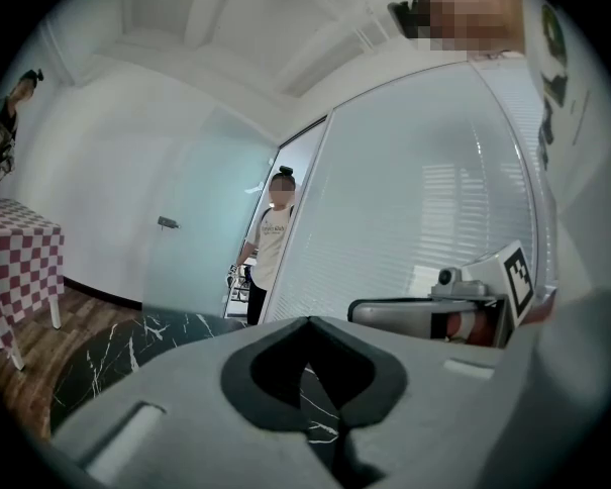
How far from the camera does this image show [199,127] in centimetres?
121.5

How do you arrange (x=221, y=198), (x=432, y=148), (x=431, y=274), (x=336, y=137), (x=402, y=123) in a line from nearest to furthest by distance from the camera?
(x=431, y=274) < (x=432, y=148) < (x=402, y=123) < (x=336, y=137) < (x=221, y=198)

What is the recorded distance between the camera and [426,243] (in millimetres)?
433

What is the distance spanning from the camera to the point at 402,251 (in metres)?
0.493

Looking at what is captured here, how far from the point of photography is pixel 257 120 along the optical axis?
5.405 feet

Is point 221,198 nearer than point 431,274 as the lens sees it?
No

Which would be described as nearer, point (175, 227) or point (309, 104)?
point (175, 227)

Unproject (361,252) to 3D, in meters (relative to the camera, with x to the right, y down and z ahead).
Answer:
(0.233, 0.032, 0.617)

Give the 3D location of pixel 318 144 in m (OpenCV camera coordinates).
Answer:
(0.101, -0.783, 1.071)

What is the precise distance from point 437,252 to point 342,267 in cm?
37.6

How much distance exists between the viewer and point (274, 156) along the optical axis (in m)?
1.843

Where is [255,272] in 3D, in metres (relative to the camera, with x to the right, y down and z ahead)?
(-0.384, 0.212, 1.120)

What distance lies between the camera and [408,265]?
1.527 feet

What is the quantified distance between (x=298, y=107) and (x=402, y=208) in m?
2.400

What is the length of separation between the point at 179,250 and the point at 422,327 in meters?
1.834

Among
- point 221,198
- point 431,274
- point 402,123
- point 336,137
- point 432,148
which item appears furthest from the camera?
point 221,198

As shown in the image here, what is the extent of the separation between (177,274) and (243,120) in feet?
6.308

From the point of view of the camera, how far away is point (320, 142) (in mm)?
1061

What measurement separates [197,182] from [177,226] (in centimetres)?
49.9

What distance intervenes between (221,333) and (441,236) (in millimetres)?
886

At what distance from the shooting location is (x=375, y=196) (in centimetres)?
62.9

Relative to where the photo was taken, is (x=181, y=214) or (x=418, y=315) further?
(x=181, y=214)

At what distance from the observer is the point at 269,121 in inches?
69.42
